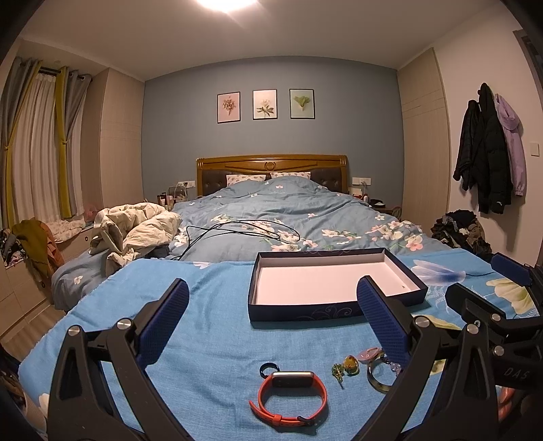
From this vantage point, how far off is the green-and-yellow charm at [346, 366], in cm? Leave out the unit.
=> 18.2
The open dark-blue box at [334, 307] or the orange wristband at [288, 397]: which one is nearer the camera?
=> orange wristband
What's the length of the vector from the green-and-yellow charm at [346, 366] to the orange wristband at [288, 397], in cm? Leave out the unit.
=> 7.4
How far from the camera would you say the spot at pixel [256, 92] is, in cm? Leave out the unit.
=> 223.8
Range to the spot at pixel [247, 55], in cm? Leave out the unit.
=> 206.0
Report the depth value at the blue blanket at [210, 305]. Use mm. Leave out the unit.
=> 309
